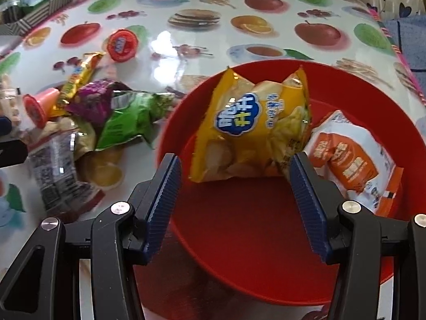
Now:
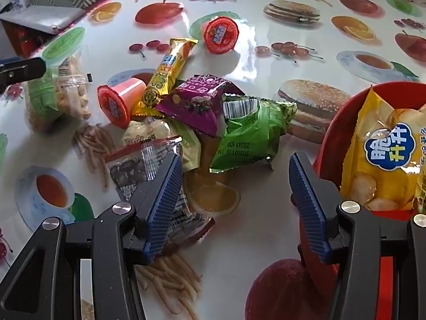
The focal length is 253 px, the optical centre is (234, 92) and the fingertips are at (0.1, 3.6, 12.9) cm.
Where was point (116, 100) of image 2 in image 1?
[34, 105]
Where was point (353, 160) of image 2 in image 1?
[207, 131]
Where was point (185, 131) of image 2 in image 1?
[84, 123]
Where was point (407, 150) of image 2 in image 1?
[252, 115]
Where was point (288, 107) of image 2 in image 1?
[164, 96]
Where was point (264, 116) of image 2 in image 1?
[136, 103]
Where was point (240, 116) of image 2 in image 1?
[122, 107]
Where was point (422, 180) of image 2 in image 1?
[286, 146]
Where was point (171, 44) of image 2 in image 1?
[83, 58]
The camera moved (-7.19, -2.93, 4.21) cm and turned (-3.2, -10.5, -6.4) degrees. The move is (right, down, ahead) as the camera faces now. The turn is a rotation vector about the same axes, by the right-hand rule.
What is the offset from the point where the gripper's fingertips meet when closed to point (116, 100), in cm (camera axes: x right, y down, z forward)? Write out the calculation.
In image 1: (34, 105)
Lens distortion: too large to triangulate
Depth ≈ 21.5 cm
Right of the camera ≈ -10.9 cm
Down from the camera ≈ 0.7 cm
From the fingertips = (right, down, depth) − fingertips = (-10.9, 0.7, 21.5) − (0.1, 3.6, 12.9) = (-11.0, -2.9, 8.6) cm
If I closed now, would that point be between the fingertips? no
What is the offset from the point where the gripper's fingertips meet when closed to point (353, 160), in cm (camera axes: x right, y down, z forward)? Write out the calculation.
In image 1: (207, 131)
Lens distortion: too large to triangulate
Depth ≈ 15.8 cm
Right of the camera ≈ 8.3 cm
Down from the camera ≈ 4.7 cm
From the fingertips = (right, down, depth) − fingertips = (8.3, 4.7, 15.8) − (0.1, 3.6, 12.9) = (8.2, 1.1, 2.9) cm
If I closed now, would that point be between the fingertips? no
